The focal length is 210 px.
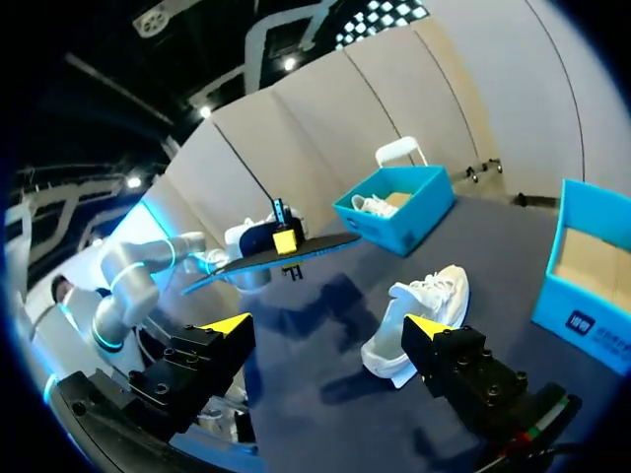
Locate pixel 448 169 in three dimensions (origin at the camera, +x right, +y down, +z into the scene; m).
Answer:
(1.346, -0.823, 1.973)

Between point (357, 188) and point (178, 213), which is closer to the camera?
point (357, 188)

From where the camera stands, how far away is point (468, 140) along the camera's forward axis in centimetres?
173.1

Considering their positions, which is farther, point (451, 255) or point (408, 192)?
point (408, 192)

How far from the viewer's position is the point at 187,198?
1672mm

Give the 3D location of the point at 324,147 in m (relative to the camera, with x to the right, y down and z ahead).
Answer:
(-0.042, -0.938, 1.894)

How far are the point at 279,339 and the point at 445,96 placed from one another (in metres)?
2.449

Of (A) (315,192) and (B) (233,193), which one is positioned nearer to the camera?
(B) (233,193)

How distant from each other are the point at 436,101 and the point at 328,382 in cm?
238.5

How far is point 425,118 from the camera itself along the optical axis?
1693 millimetres

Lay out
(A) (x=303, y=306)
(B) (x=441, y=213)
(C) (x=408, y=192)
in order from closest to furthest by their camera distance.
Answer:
(B) (x=441, y=213) → (A) (x=303, y=306) → (C) (x=408, y=192)

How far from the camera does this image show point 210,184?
62.78 inches

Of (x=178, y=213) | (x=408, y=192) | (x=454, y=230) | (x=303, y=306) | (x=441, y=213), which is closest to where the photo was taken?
(x=454, y=230)

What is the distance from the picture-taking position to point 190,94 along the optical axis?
10.347 feet

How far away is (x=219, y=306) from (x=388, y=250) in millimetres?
2139

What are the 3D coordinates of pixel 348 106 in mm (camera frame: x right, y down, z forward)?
(186, -1304, 1684)

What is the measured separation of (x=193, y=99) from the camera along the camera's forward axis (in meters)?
3.247

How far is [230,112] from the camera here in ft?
4.435

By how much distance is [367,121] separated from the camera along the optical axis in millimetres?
1763

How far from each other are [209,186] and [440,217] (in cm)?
180.5

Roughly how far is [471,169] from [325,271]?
7.289ft

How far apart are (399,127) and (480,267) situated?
189.4 cm

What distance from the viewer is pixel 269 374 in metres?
0.503
